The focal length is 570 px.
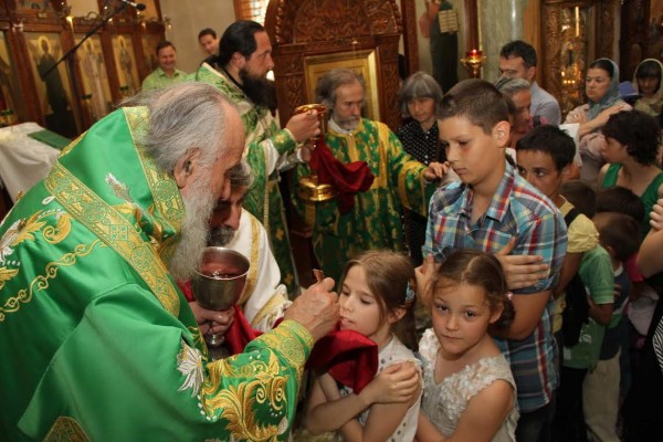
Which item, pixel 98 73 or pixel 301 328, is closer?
pixel 301 328

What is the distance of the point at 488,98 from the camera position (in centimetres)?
179

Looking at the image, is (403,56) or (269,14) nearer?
(269,14)

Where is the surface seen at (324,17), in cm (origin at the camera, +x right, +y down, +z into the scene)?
(-5, -152, 426)

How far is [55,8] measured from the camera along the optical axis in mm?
7090

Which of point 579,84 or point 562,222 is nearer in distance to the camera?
point 562,222

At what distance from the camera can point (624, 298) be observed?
2.56 metres

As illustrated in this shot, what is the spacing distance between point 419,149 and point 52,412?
316 centimetres

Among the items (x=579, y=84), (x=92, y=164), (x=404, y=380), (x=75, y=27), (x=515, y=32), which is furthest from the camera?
(x=75, y=27)

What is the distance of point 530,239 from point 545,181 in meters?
0.65

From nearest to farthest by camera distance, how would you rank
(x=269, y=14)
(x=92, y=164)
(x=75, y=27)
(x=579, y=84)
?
(x=92, y=164) < (x=269, y=14) < (x=579, y=84) < (x=75, y=27)

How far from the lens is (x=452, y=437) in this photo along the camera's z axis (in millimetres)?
1678

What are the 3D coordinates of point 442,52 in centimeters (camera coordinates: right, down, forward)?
(131, -199, 672)

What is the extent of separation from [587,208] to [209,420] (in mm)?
2098

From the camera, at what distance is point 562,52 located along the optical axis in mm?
6117

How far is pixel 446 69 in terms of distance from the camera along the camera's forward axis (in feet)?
22.2

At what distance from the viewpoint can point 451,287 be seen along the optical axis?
171 centimetres

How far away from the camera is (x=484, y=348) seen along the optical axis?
1.74 meters

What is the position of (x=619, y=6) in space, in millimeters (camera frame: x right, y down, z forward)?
(3468, -2589, 6871)

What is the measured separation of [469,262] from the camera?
1.70 meters

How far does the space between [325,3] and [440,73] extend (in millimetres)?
2877

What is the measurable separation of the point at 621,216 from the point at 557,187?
470 millimetres

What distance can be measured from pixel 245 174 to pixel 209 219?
292 mm
